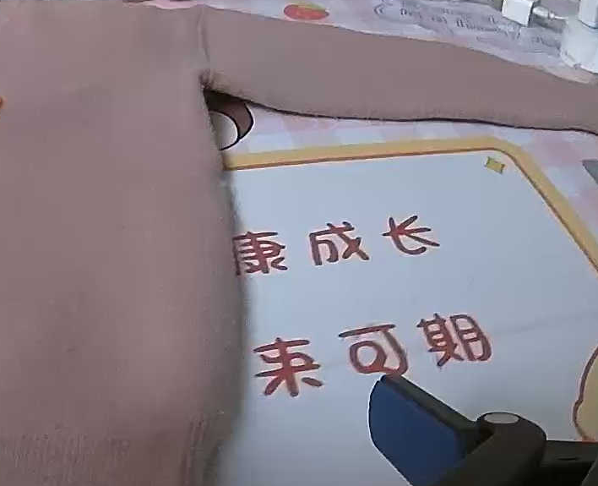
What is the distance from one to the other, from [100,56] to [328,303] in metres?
0.239

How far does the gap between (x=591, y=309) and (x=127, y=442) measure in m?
0.209

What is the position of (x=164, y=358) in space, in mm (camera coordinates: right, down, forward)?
(-48, 42, 221)

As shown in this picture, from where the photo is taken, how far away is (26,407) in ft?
0.650

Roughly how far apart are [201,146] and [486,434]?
248 mm

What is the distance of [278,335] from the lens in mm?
244

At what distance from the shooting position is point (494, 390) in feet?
0.765

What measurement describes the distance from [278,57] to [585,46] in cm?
25.9

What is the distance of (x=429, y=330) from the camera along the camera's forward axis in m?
0.254

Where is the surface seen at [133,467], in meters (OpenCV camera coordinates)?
(-0.051, 0.072, 0.188)

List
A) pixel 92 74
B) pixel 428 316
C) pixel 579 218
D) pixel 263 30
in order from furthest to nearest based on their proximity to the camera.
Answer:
pixel 263 30 > pixel 92 74 > pixel 579 218 > pixel 428 316

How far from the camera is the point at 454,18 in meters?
0.517

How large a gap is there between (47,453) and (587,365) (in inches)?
8.43

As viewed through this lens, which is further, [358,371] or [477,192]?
[477,192]

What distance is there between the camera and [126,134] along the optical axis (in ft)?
1.045

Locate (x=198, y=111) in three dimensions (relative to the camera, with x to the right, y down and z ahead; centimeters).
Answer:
(-5.4, -7.2, 33.5)

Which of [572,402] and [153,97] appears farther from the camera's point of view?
[153,97]

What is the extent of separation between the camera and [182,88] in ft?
1.155

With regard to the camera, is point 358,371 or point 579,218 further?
point 579,218

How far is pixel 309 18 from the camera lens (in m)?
0.486

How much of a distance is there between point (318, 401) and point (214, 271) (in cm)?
6.9

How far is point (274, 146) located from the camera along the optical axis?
13.43 inches

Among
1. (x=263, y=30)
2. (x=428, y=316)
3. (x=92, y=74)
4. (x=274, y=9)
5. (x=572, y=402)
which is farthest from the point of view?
(x=274, y=9)
